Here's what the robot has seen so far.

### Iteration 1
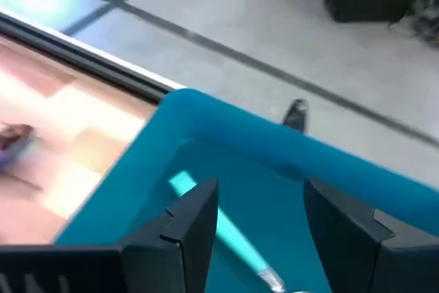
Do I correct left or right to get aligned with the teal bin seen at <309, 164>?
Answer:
Right.

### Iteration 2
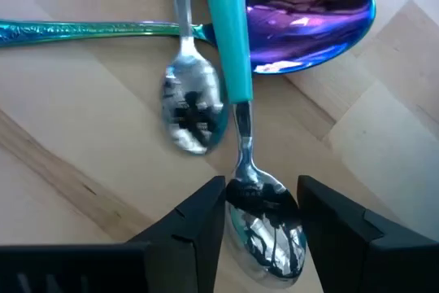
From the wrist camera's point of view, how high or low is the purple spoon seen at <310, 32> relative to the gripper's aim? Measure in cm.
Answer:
Up by 6.1 cm.
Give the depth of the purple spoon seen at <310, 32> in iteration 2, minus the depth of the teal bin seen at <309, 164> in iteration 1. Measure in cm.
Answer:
-14.1 cm.

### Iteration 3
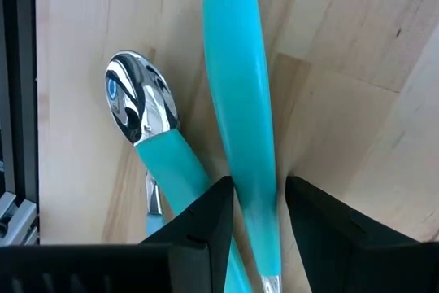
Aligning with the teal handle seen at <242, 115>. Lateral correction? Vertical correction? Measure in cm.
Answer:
Left by 1.1 cm; up by 3.5 cm.
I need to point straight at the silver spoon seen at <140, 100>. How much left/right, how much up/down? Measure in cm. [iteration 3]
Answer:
Left by 4.6 cm; up by 3.8 cm.

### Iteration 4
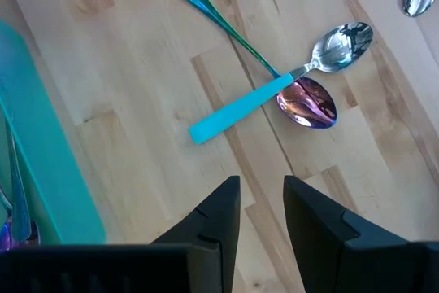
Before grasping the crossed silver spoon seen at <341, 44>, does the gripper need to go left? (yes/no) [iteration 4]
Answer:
No.

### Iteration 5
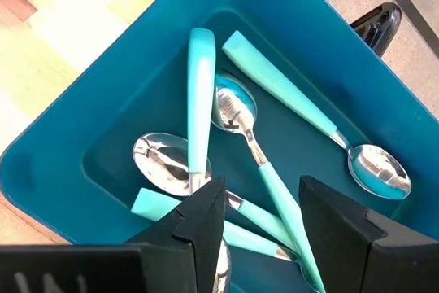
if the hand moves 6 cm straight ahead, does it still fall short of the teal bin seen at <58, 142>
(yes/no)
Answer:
No.
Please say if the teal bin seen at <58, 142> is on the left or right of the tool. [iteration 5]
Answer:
Left.
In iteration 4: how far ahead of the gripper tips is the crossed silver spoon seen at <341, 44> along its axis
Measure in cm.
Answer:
17.7 cm.
